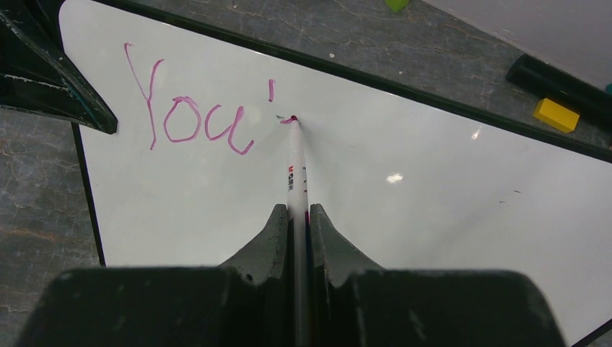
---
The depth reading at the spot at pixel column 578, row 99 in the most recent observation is 16.0 inches.
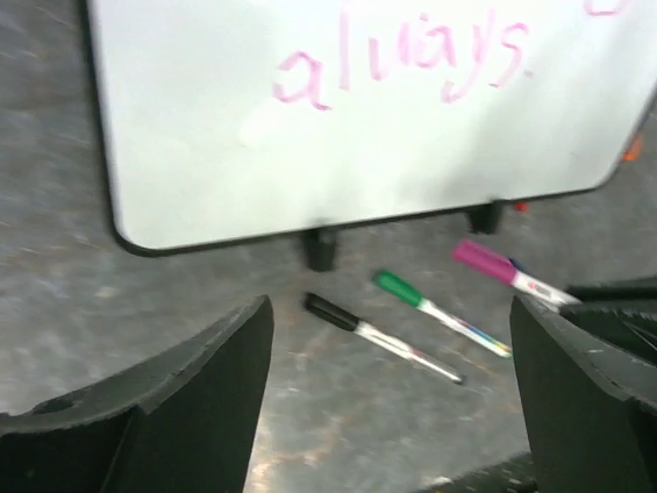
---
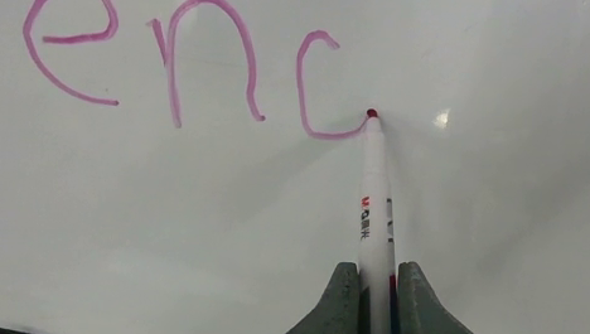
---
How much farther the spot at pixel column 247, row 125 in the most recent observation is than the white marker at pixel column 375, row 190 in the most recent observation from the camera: 1.8 inches.
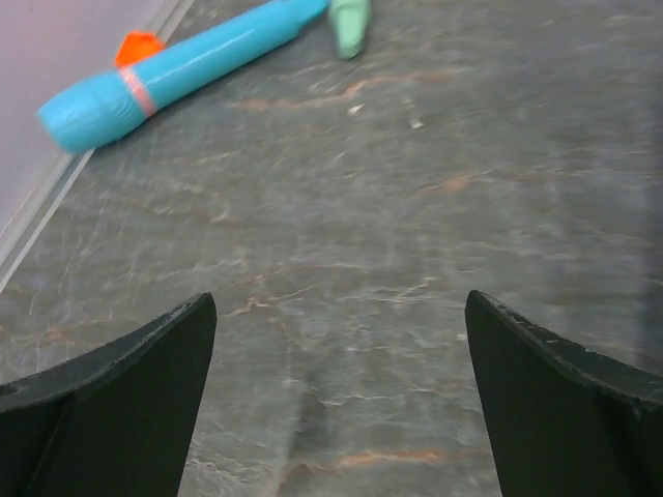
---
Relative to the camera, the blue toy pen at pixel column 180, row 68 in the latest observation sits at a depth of 13.0 inches.
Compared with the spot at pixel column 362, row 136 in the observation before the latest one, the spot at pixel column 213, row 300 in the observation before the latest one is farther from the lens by 2.7 inches.
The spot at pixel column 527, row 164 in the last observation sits 11.6 inches from the camera.
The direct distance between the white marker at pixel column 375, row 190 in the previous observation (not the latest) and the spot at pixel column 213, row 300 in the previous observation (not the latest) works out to 5.3 inches.
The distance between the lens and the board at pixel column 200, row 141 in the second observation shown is 9.9 inches.
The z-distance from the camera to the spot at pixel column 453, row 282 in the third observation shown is 9.1 inches.
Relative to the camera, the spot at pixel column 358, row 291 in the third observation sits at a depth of 4.6 inches.
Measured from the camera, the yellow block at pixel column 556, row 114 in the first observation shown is 16.3 inches away.
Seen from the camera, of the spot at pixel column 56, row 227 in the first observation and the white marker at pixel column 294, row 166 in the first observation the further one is the spot at pixel column 56, row 227 in the first observation.
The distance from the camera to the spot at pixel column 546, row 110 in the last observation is 12.4 inches.
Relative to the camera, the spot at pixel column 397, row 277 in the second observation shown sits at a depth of 14.3 inches.
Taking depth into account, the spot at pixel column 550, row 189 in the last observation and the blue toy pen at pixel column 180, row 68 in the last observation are 10.7 inches apart.
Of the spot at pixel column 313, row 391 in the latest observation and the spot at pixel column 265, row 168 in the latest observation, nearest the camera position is the spot at pixel column 313, row 391 in the latest observation.
